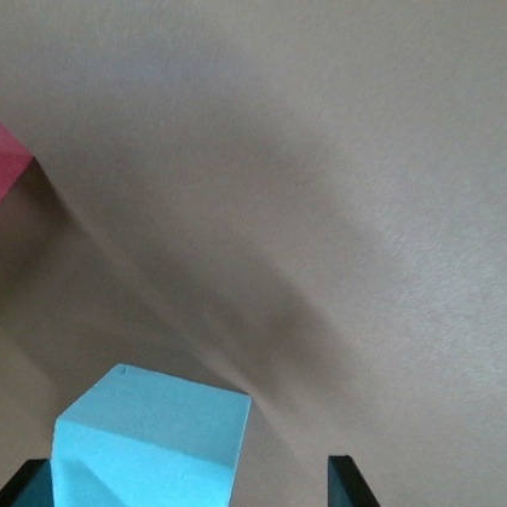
the cube at (149, 474) L/R	left
